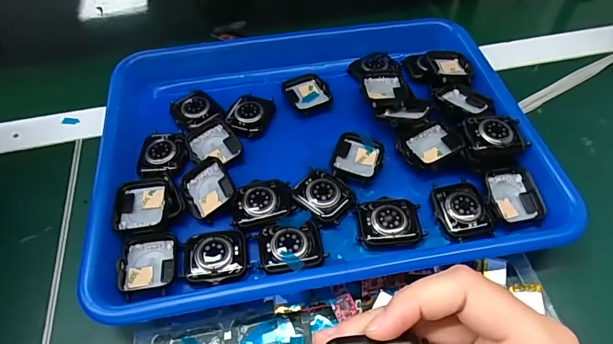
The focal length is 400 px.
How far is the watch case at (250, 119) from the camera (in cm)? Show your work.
Edge pixels: (259, 97), (240, 135)
Physical size ≈ 3.6 cm
Size in the image = √((259 − 240)² + (135 − 97)²) = 42 px
Depth = focal length × physical size / size in the image = 400 × 3.6 / 42 = 34.3 cm
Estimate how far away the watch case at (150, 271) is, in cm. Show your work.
Edge pixels: (173, 235), (127, 300)
Physical size ≈ 5.3 cm
Size in the image = √((173 − 127)² + (300 − 235)²) = 80 px
Depth = focal length × physical size / size in the image = 400 × 5.3 / 80 = 26.5 cm
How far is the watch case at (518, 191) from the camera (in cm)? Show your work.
Edge pixels: (508, 168), (521, 222)
Physical size ≈ 4.0 cm
Size in the image = √((521 − 508)² + (222 − 168)²) = 56 px
Depth = focal length × physical size / size in the image = 400 × 4.0 / 56 = 28.6 cm
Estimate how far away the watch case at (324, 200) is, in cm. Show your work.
Edge pixels: (302, 179), (343, 215)
Physical size ≈ 4.0 cm
Size in the image = √((343 − 302)² + (215 − 179)²) = 55 px
Depth = focal length × physical size / size in the image = 400 × 4.0 / 55 = 29.1 cm
